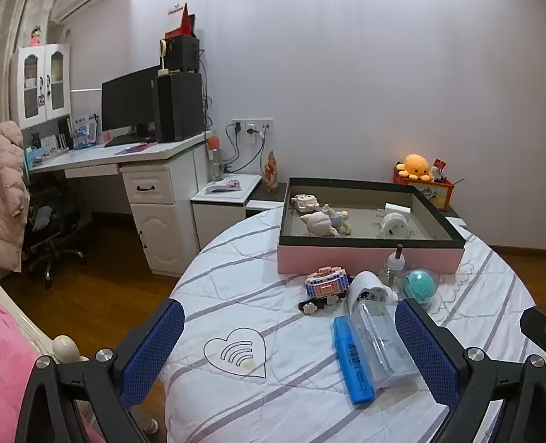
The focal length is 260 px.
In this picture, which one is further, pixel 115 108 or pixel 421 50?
pixel 115 108

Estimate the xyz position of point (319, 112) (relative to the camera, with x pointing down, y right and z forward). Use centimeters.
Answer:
(-61.0, 25.1, 132.2)

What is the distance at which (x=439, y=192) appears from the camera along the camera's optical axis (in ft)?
3.830

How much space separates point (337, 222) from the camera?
41.5 centimetres

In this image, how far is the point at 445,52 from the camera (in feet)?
3.180

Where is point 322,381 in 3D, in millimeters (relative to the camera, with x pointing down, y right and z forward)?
(148, 44, 199)

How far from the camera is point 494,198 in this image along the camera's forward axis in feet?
4.188

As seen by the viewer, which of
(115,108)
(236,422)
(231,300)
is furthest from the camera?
(115,108)

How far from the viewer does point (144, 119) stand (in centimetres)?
132.4

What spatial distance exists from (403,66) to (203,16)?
3.953 ft

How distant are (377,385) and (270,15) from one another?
159.5cm

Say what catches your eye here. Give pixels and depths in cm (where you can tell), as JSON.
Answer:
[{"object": "brick toy", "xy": [327, 280], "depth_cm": 27.9}, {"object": "monitor", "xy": [127, 111], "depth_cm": 132.4}, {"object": "teal dome", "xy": [419, 282], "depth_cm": 28.1}, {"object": "blue bar", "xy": [353, 360], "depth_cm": 20.7}, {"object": "clear dental floss case", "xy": [383, 345]}]

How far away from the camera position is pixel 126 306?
1.158 m

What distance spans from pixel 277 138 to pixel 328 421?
143.1cm

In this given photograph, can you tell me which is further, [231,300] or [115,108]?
[115,108]

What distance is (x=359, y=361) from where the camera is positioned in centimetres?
20.5

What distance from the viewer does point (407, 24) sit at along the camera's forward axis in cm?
95.4

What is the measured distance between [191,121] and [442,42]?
1.522 m
